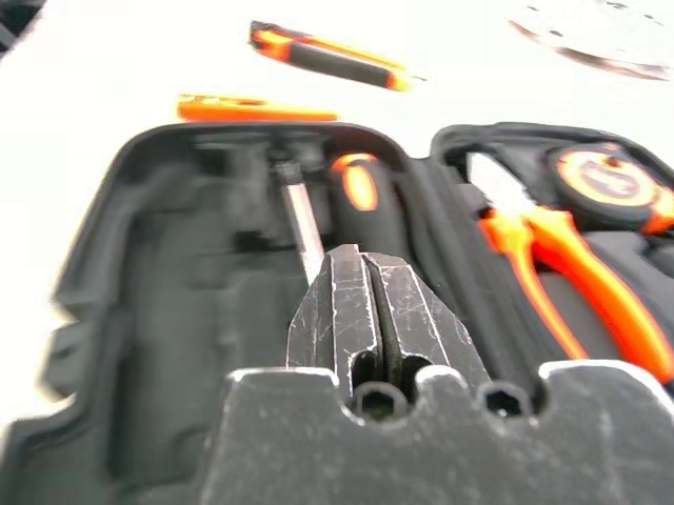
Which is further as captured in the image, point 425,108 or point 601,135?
point 425,108

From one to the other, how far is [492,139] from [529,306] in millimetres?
115

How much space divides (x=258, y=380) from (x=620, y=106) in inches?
15.57

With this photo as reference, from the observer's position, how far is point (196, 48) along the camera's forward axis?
315mm

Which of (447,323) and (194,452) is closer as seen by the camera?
(447,323)

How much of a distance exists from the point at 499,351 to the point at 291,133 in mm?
141

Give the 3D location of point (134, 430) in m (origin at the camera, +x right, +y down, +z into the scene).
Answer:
(-0.060, 0.056, 0.125)

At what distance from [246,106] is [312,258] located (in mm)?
142

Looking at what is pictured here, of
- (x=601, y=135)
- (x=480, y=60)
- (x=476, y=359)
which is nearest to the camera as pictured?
(x=476, y=359)

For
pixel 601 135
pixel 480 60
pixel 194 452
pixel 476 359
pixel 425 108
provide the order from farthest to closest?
pixel 480 60
pixel 425 108
pixel 601 135
pixel 194 452
pixel 476 359

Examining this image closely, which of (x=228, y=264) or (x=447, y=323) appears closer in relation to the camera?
(x=447, y=323)

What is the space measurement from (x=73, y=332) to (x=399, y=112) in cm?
23.9

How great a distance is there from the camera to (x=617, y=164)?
0.221 m

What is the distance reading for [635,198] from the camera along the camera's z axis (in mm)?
204

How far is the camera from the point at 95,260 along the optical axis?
0.478ft

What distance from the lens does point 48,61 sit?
275 millimetres

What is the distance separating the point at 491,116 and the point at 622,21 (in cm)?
29.8

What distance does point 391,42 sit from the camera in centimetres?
36.7

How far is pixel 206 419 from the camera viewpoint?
0.131 meters

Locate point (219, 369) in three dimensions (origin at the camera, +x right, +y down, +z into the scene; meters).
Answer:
(-0.039, 0.043, 0.144)

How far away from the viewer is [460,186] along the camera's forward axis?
20.0 cm

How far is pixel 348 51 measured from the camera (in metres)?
0.319

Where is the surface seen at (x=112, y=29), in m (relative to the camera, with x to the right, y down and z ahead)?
(-0.170, -0.167, 0.318)
